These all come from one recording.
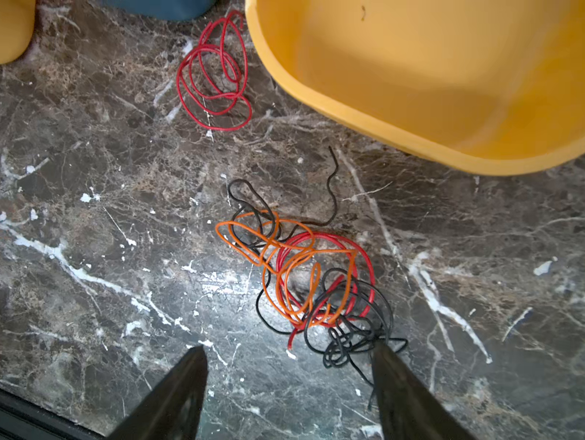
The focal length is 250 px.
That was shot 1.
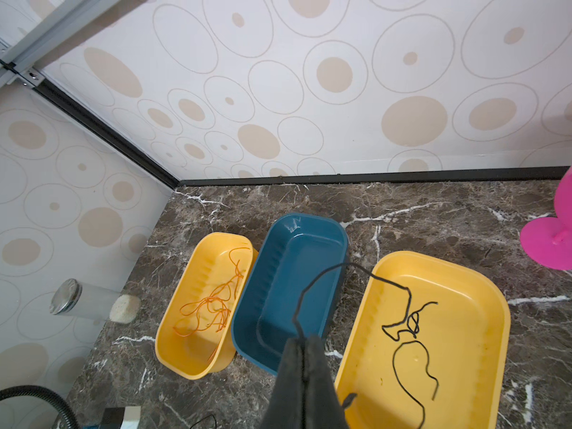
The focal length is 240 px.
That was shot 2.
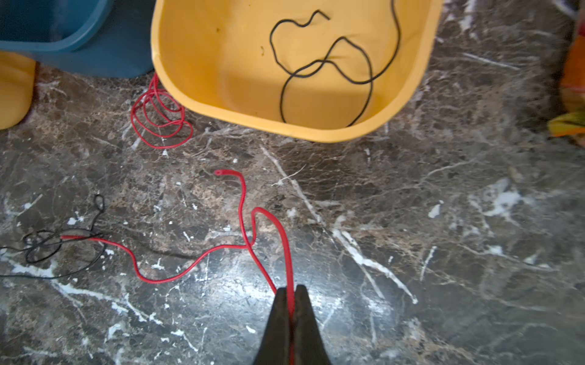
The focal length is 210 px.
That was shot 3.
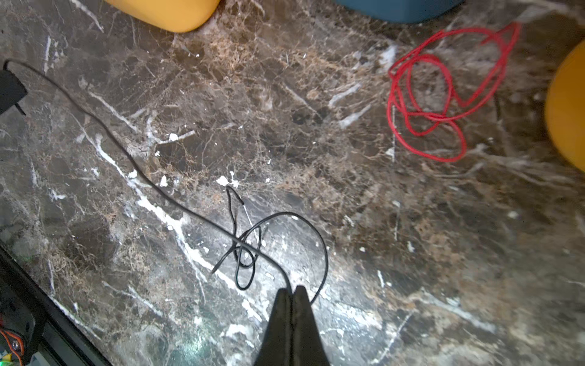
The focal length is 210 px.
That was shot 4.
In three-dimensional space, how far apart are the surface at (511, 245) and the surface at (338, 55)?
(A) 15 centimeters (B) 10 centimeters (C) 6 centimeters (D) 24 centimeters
(A) 15 centimeters
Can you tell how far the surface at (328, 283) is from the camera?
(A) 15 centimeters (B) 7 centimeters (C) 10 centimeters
(A) 15 centimeters
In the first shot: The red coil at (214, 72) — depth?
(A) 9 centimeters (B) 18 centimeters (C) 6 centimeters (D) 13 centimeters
(B) 18 centimeters
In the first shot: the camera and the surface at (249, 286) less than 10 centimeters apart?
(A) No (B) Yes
(A) No
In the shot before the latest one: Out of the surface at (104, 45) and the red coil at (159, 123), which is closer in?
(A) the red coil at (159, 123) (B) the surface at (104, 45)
(B) the surface at (104, 45)
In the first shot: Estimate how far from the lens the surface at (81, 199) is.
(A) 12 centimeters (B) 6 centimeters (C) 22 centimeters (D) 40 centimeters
(C) 22 centimeters
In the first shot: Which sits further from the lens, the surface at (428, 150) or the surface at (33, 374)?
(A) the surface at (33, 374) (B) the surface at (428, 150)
(A) the surface at (33, 374)
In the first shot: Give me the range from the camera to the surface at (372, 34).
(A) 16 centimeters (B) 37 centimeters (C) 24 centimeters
(A) 16 centimeters
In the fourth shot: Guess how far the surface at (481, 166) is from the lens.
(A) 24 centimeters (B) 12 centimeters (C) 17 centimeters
(B) 12 centimeters
